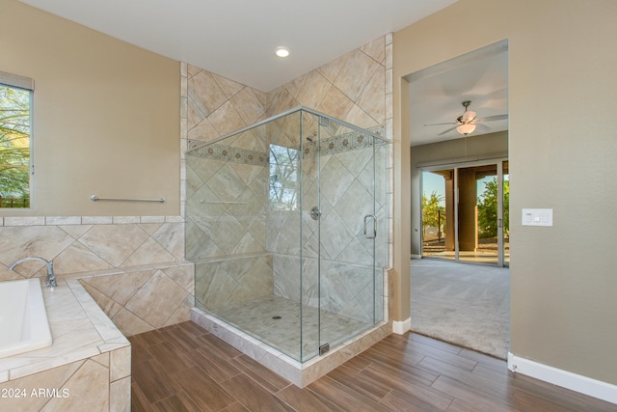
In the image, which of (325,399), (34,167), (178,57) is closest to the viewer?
(325,399)

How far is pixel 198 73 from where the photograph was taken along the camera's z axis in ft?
10.9

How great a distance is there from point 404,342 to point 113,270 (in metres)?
2.65

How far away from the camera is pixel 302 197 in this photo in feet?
7.49

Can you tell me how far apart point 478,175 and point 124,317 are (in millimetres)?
6754

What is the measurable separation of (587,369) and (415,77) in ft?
8.03

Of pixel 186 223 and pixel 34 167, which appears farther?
pixel 186 223

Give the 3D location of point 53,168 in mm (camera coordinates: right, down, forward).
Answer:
(-2149, -317, 2414)

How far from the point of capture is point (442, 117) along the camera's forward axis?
5.17m

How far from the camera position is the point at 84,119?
8.43 feet

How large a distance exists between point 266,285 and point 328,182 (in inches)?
55.6

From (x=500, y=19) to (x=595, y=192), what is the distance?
135cm

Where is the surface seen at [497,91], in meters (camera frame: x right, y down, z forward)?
(2.65, -1.61, 4.01)

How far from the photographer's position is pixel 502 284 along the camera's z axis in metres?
4.45

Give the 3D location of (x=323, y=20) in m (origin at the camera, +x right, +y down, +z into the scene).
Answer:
(0.13, -1.64, 2.53)

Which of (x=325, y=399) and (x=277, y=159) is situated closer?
(x=325, y=399)

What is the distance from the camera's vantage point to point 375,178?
2703mm

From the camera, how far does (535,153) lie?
1.91 m

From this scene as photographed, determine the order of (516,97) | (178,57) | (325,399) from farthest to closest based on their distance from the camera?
(178,57)
(516,97)
(325,399)

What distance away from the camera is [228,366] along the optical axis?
2039 millimetres

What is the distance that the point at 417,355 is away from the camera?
2.20 meters

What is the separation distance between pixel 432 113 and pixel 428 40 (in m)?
2.73

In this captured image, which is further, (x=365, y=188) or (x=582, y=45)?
(x=365, y=188)
